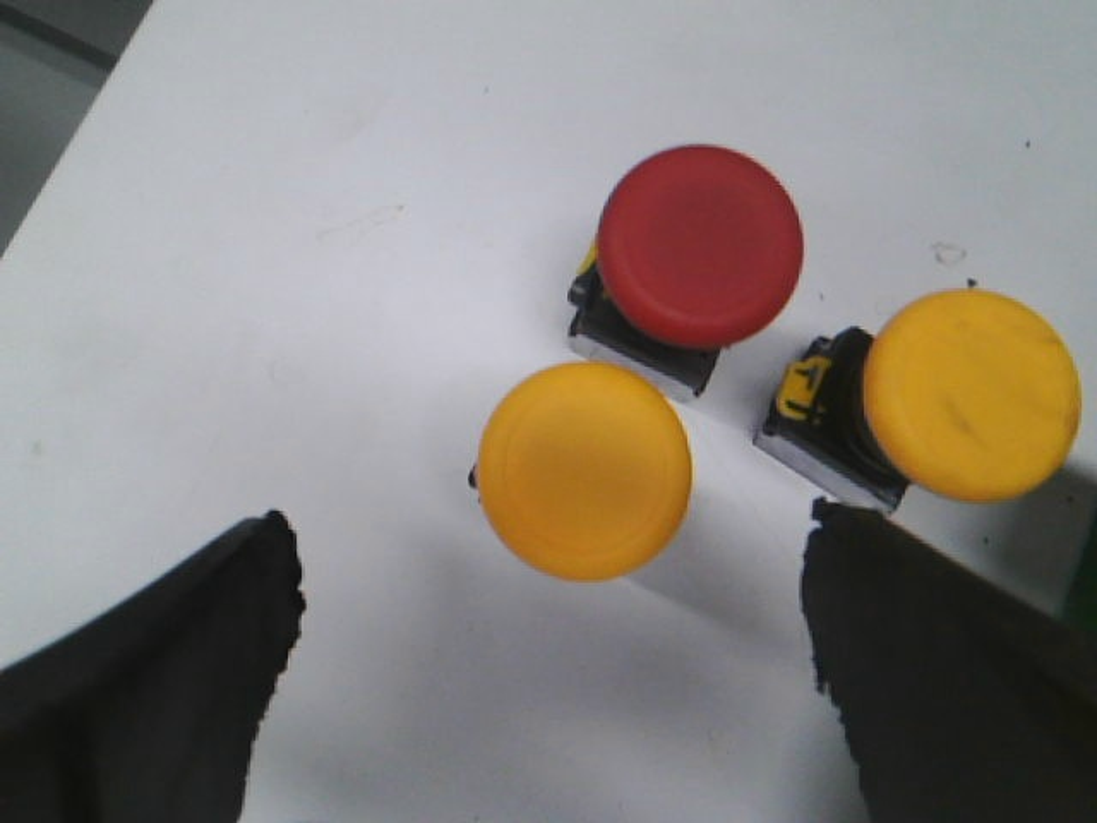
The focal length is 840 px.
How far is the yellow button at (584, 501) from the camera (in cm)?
14.9
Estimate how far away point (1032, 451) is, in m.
0.15
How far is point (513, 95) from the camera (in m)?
0.24
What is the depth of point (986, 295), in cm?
15.5
